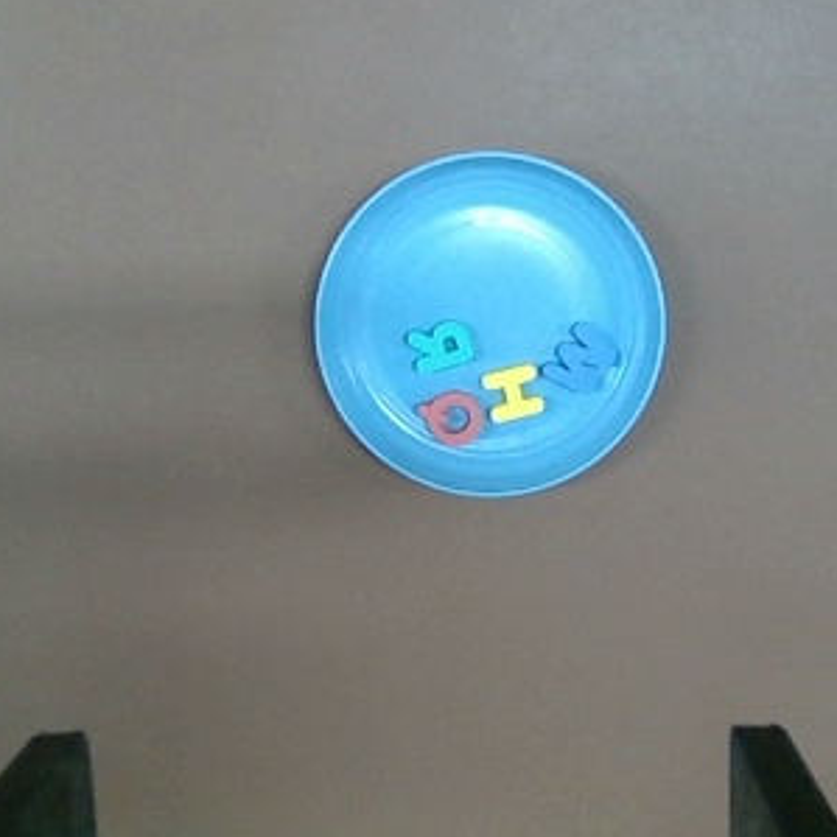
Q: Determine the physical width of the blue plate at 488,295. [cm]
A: 19.6 cm, roughly.
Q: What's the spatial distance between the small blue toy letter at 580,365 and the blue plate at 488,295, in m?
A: That's roughly 0.067 m.
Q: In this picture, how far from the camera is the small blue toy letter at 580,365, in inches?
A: Roughly 24.7 in.
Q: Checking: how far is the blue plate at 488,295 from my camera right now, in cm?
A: I'd say 62.5 cm.
